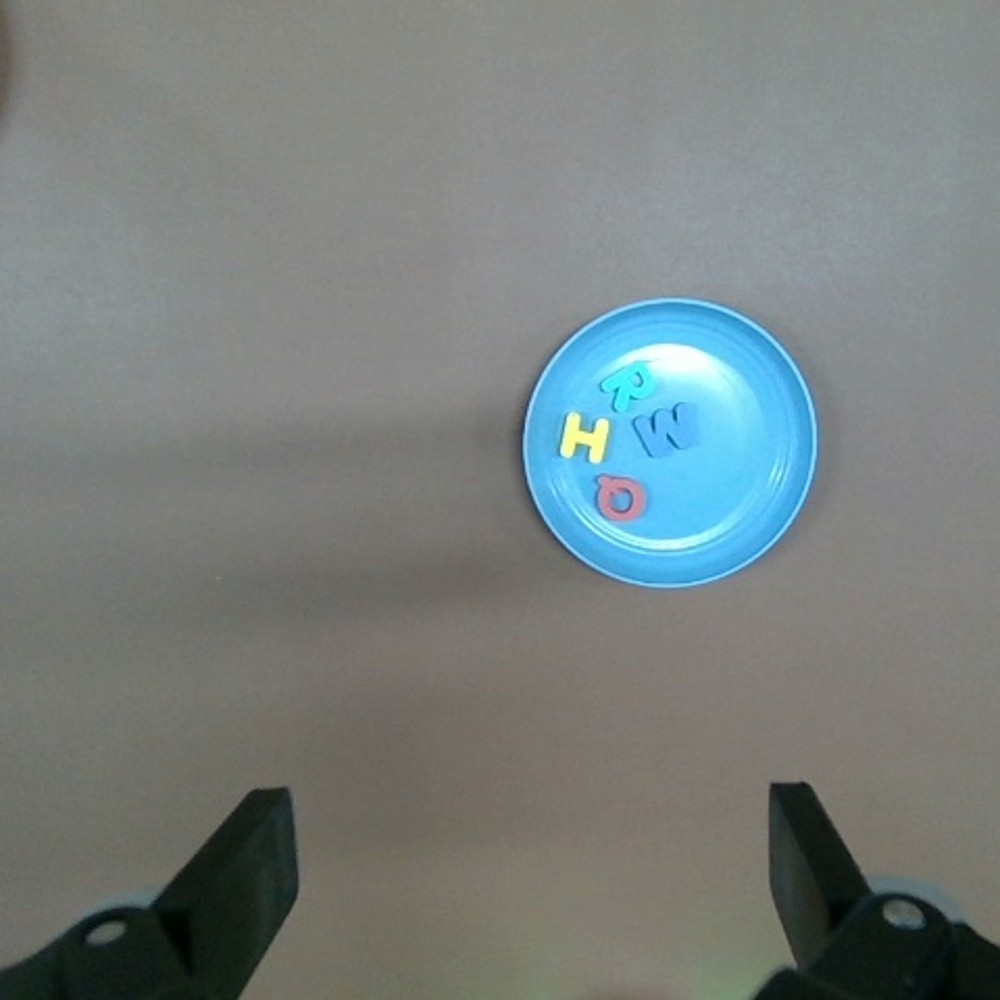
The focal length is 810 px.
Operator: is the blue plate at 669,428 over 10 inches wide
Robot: no
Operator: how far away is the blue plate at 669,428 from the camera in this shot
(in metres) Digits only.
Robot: 0.555
